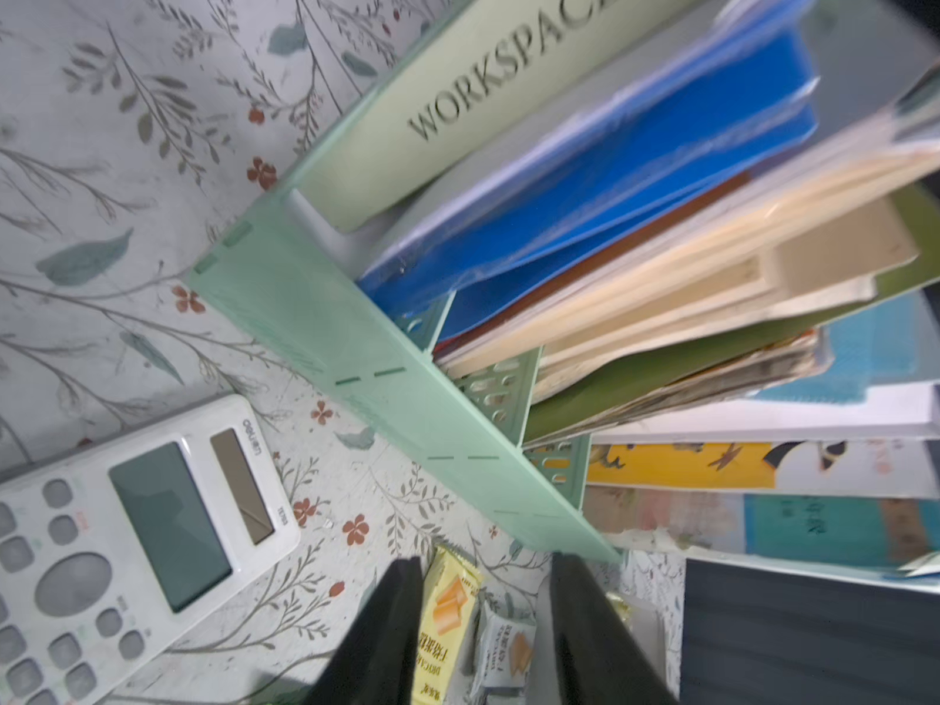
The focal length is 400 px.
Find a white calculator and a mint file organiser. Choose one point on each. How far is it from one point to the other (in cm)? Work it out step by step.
White calculator: pixel (76, 564), depth ≈ 13.6 cm
Mint file organiser: pixel (268, 277), depth ≈ 15.9 cm
Difference across the image ≈ 11.1 cm
Depth difference = 15.9 - 13.6 = 2.3 cm
Distance = √(difference across the image² + depth difference²) = √(11.1² + 2.3²) = 11.3 cm
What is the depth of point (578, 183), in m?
0.128
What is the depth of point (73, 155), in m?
0.161
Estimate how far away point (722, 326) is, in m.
0.183
